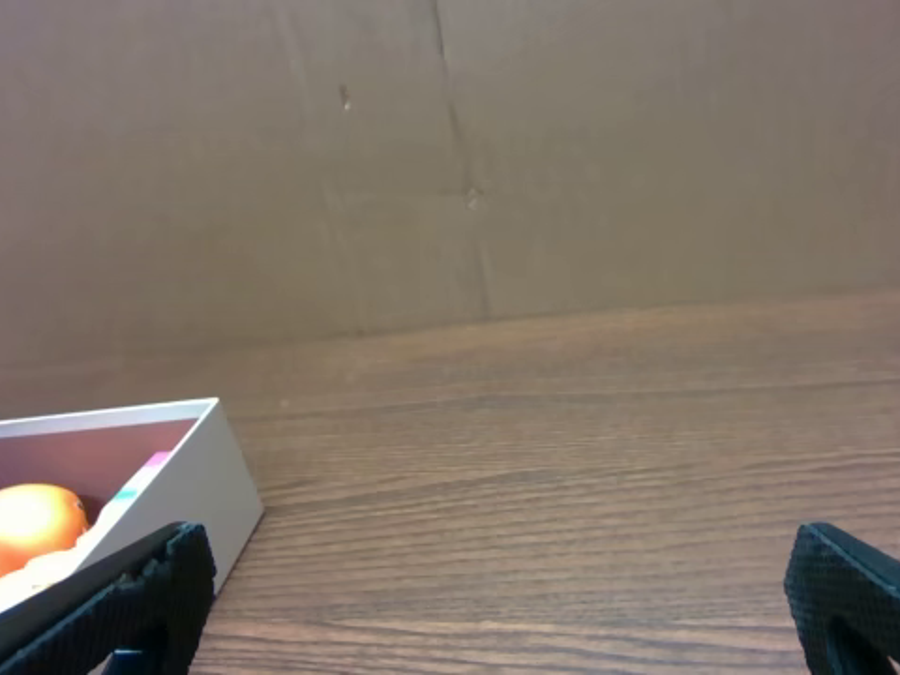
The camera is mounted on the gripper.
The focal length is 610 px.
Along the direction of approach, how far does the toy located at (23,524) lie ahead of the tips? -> 20.2 cm
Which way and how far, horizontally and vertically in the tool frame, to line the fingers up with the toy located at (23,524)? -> Left: 27.7 cm, then down: 17.7 cm
